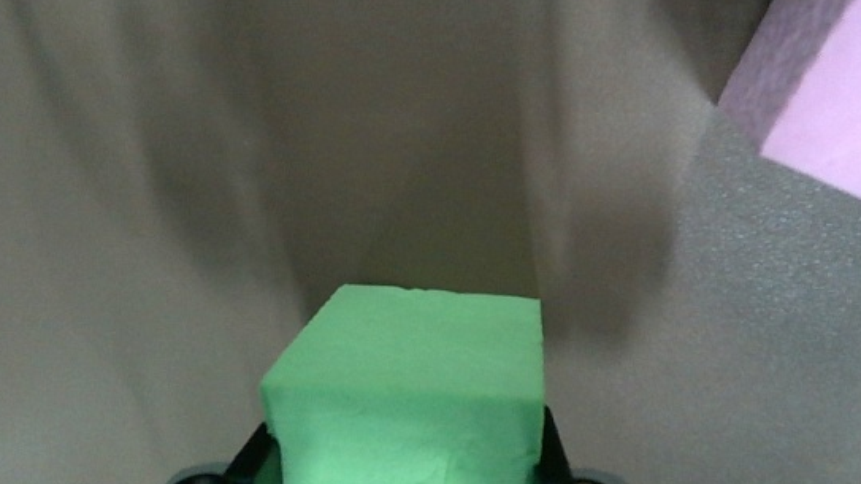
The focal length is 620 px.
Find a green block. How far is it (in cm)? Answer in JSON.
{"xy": [405, 400], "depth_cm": 12.5}
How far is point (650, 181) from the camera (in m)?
0.155
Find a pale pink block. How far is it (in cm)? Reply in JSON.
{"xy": [842, 80], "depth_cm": 8.6}
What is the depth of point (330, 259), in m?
0.186
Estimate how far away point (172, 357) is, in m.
0.214
